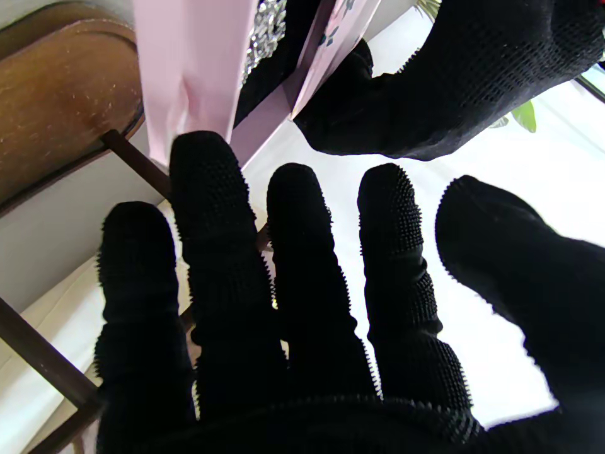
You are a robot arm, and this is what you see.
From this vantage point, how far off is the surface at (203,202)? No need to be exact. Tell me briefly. Maybe 8 cm.
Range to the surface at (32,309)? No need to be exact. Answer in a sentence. Its depth is about 42 cm.
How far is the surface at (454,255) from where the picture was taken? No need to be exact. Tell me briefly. 7 cm from the camera.
